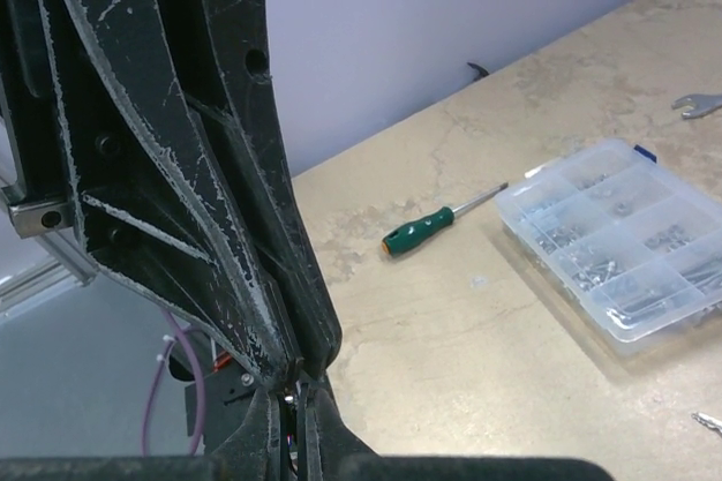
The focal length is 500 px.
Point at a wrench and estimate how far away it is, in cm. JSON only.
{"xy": [702, 104], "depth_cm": 52.7}
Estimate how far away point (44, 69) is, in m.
0.124
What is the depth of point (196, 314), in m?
0.142
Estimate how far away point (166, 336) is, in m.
0.644
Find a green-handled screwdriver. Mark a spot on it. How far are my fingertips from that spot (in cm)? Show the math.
Where the fingertips would meet: at (296, 372), depth ≈ 14.8 cm
Green-handled screwdriver: at (414, 231), depth ≈ 56.4 cm
Forward = object depth - fingertip depth = 56.4 - 14.8 = 41.6 cm
Right of the fingertips ≈ 12.7 cm
Down from the fingertips ≈ -8.5 cm
Total distance = √(forward² + right² + down²) = √(41.6² + 12.7² + (-8.5)²) = 44.3 cm
